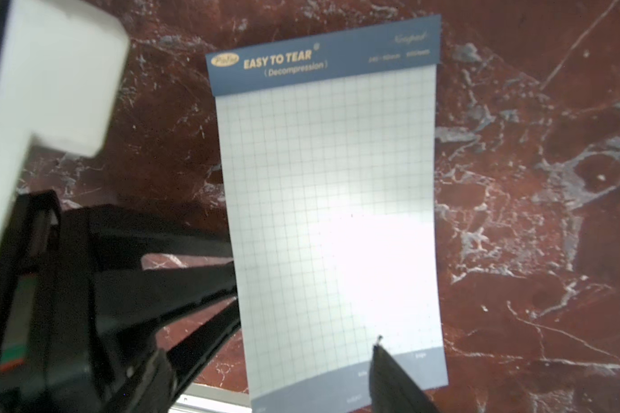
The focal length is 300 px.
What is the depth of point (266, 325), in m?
0.141
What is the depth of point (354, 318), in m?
0.154
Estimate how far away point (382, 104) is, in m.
0.132
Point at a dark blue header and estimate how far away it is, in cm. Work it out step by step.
Location: (395, 45)
Opposite edges: (209, 77), (439, 39)
Size in pixels = √((439 − 209)² + (77 − 39)²) = 233 px
Physical size ≈ 9.7 cm
Depth = focal length × physical size ÷ size in pixels = 300 × 9.7 ÷ 233 = 12.5 cm
